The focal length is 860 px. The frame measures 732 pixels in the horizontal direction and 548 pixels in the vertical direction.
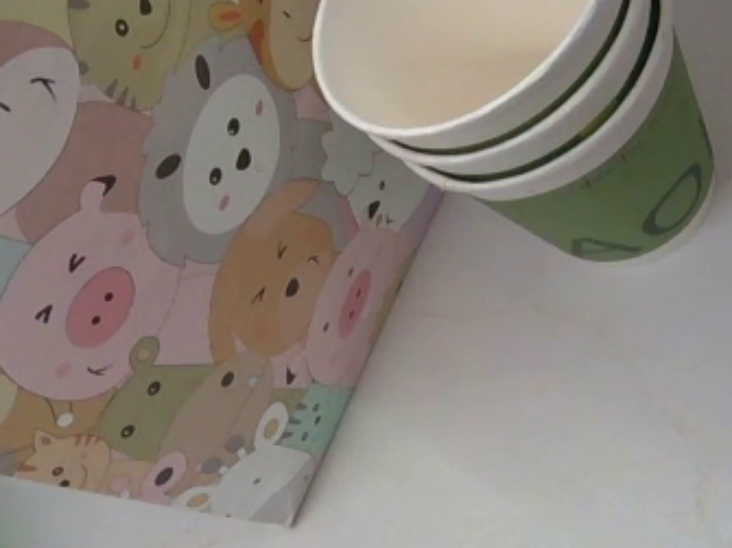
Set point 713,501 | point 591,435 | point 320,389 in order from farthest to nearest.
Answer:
point 320,389 > point 591,435 > point 713,501

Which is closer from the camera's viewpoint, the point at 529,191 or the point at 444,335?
the point at 529,191

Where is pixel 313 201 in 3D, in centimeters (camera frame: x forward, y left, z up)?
(31.2, 1.9, 2.6)

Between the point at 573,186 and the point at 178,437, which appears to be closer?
the point at 573,186

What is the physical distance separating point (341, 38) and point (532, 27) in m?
0.060

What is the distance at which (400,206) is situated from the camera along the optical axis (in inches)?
14.03

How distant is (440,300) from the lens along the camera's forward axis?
0.372m

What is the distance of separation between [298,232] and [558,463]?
5.02 inches

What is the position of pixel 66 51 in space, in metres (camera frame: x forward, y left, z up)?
(0.222, 0.079, 0.059)

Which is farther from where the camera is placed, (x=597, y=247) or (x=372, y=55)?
(x=597, y=247)

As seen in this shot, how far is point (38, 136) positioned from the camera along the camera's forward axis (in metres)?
0.215

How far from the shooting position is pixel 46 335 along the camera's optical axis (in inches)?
9.57

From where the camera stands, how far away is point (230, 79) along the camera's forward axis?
0.870 feet

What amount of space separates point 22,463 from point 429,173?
15.2 centimetres

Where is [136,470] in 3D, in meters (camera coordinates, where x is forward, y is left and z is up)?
(0.289, 0.079, -0.068)

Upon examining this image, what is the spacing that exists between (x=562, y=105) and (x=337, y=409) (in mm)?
187

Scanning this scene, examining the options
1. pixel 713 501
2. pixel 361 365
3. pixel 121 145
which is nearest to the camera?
pixel 121 145

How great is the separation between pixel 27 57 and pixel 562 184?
0.489 ft

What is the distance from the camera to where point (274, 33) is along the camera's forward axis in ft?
0.907

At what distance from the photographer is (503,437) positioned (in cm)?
33.5

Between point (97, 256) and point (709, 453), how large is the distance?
8.22 inches

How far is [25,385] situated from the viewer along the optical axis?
0.800 feet

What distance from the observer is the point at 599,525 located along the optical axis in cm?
30.6
